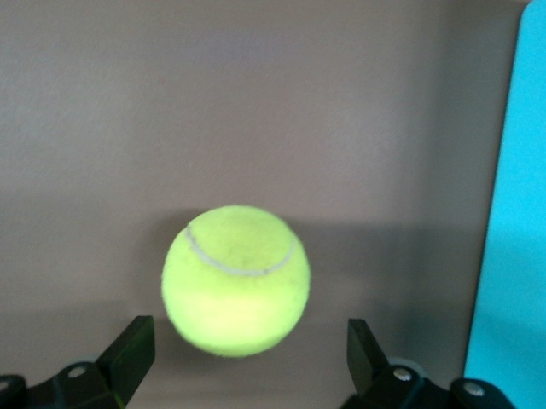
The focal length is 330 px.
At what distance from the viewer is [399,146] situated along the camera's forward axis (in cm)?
20.0

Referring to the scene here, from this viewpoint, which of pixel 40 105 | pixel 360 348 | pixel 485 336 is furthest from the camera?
pixel 485 336

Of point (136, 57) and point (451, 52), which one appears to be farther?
point (451, 52)

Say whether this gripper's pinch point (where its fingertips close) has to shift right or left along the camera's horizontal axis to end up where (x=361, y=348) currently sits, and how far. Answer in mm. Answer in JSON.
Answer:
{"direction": "right", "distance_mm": 43}

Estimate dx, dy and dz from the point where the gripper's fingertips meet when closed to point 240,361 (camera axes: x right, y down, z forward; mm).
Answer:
(-9, 31, 27)

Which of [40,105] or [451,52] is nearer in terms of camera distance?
[40,105]

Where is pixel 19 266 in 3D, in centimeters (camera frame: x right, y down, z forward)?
(-12.9, 3.1, 16.5)

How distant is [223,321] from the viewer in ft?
0.43

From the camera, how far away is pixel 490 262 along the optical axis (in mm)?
210

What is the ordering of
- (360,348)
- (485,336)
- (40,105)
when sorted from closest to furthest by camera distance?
(360,348) < (40,105) < (485,336)

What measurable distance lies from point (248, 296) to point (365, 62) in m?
0.15

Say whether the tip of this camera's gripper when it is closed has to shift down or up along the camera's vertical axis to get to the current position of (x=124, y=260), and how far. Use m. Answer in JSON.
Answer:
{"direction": "up", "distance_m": 0.031}

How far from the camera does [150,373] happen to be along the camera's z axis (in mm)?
182

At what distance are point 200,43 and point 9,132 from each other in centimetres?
10.4

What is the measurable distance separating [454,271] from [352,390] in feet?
0.33

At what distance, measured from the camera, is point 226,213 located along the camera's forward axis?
15.8 cm

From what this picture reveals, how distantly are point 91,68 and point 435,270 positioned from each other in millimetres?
229

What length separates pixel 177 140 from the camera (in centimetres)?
17.5

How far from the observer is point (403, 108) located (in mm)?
198

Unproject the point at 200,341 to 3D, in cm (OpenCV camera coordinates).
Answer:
(-3.1, 5.6, 13.6)

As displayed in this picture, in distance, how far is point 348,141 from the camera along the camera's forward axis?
193 millimetres

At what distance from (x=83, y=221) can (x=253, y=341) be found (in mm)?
107

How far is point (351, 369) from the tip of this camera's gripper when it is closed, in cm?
5.1

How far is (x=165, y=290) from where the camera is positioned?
0.14 meters

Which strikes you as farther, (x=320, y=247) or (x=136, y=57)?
(x=320, y=247)

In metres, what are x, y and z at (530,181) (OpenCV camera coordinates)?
(0.147, -0.014, 0.188)
